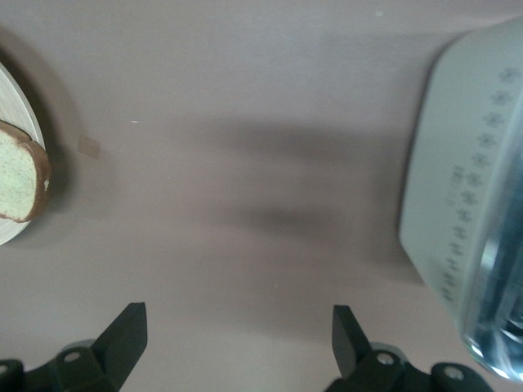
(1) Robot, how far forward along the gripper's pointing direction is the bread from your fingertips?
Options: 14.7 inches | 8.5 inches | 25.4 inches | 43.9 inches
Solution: 8.5 inches
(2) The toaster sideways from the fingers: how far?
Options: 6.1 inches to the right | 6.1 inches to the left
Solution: 6.1 inches to the right
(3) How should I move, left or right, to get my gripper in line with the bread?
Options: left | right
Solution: left
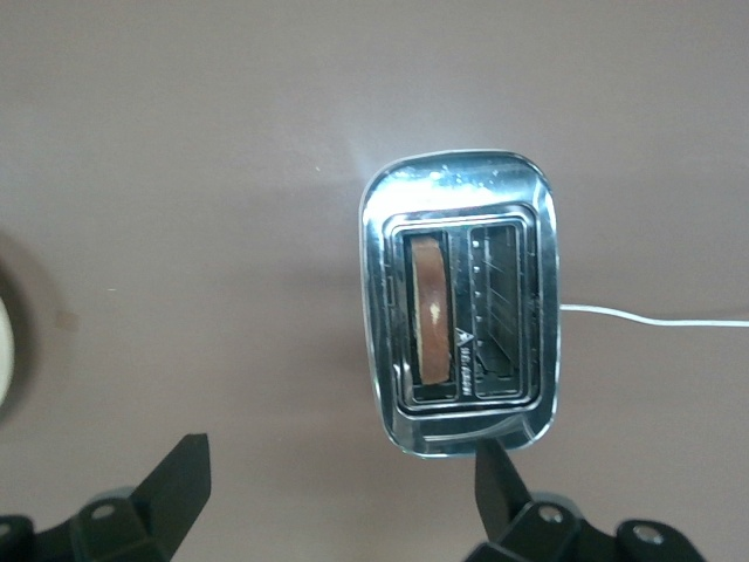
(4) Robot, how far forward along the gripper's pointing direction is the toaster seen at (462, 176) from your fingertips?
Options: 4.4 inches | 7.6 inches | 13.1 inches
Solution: 7.6 inches
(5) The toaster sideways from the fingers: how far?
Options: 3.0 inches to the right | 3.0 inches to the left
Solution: 3.0 inches to the right
